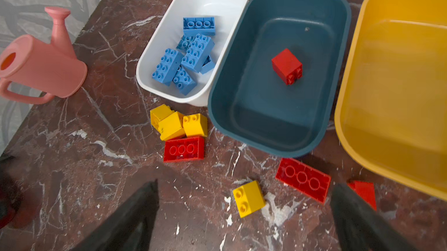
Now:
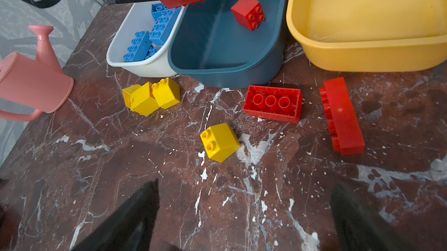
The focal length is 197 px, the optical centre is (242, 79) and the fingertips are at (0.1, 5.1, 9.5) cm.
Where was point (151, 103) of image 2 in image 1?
[180, 133]
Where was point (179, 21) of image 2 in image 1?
[219, 67]
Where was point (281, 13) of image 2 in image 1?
[331, 109]
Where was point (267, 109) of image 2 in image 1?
[297, 184]
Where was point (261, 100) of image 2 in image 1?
[292, 173]
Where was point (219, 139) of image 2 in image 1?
[250, 201]
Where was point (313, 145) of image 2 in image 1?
[332, 225]
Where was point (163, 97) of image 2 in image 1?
[193, 132]
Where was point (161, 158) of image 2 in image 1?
[188, 190]
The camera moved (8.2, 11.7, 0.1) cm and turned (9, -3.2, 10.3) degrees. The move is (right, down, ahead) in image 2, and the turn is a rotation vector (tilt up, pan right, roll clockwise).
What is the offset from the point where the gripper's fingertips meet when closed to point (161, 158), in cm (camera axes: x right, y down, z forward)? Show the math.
Same point in image 1: (188, 190)
Lens distortion: small
Without the rotation = (188, 190) rotated by (-9, 3.2, -10.3) degrees = (220, 241)
Disparity in y = 241 - 158 = 83 px
Pixels from centre = 241 - 79 = 162 px
Depth = (focal length · move down - pixels from centre · move ahead) / disparity = (197 · 11.7 - 162 · 0.1) / 83 = (2304.9 - 16.2) / 83 = 2288.7 / 83 = 27.6 cm
Right of the camera ≈ -11.2 cm
Down from the camera ≈ 10.3 cm
From the fingertips = (right, down, depth) - fingertips = (-11.2, 10.3, 27.6) - (0.1, 5.1, 9.5) = (-11.3, 5.2, 18.1) cm
Between the fingers? no
